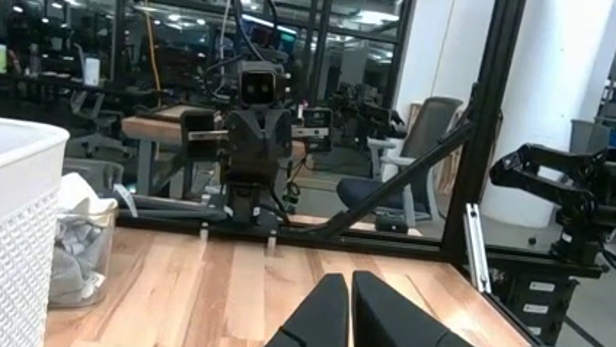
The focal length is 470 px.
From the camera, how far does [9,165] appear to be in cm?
19.8

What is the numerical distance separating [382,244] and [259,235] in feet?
0.703

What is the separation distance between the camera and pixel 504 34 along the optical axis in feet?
2.422

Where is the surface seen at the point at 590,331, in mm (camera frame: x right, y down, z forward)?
(1713, 958, 2755)

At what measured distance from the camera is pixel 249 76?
696mm

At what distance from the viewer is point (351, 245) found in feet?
2.601

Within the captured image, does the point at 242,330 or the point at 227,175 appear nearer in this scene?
the point at 242,330

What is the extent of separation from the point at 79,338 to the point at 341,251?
447 mm

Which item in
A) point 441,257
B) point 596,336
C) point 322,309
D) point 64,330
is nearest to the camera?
point 322,309

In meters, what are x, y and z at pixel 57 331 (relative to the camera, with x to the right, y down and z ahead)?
(-0.238, 0.150, 0.434)

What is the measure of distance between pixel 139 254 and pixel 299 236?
0.258 m

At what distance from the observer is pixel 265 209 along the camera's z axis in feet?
2.594

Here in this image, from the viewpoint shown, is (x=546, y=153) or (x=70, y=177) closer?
(x=70, y=177)

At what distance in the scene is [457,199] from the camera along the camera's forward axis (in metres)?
0.796

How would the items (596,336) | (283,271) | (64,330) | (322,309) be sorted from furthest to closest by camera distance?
(596,336), (283,271), (64,330), (322,309)

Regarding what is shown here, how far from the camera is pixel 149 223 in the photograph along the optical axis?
75.1cm

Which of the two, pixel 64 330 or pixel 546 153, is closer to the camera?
pixel 64 330

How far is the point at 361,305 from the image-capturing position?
0.087 m

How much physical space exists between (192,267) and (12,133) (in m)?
0.398

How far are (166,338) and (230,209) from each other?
0.340 m

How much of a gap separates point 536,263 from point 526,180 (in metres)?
0.150

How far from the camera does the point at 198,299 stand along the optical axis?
54.2 cm

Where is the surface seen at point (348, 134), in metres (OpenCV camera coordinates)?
(0.207, -0.191, 2.429)
